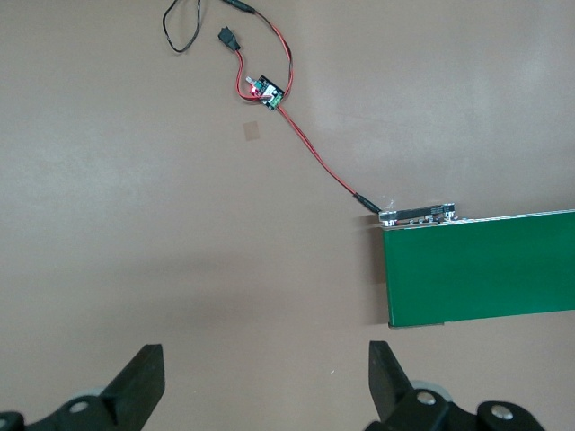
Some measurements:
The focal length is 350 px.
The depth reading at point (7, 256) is 61.0 centimeters.
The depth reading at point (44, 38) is 56.9 centimeters.
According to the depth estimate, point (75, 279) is 61.0 centimeters from the camera.
